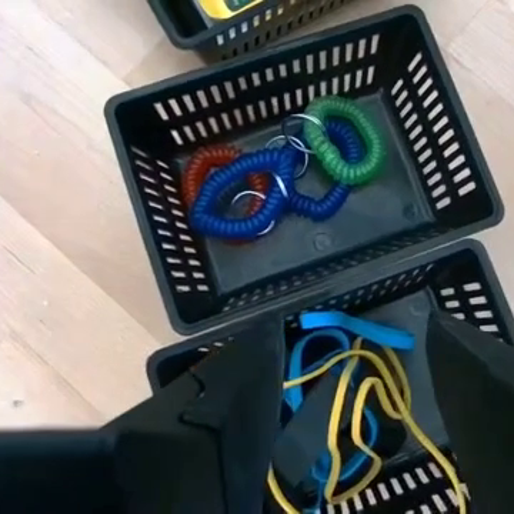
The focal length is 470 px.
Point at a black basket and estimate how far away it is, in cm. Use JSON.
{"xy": [371, 62], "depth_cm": 24.4}
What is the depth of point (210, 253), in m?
0.254
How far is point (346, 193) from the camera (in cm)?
25.4
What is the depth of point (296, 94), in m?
0.247
